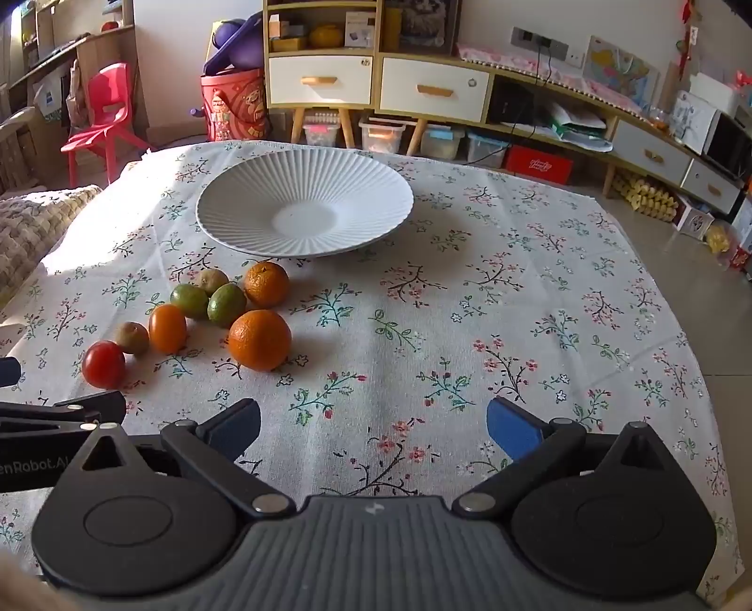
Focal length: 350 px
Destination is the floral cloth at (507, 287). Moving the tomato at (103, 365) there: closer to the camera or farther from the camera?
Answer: farther
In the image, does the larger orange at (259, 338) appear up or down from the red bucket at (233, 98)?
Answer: down
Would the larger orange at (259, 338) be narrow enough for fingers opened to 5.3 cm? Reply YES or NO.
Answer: YES
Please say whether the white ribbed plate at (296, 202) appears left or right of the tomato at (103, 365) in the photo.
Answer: right
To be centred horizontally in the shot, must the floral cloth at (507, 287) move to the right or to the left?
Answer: left
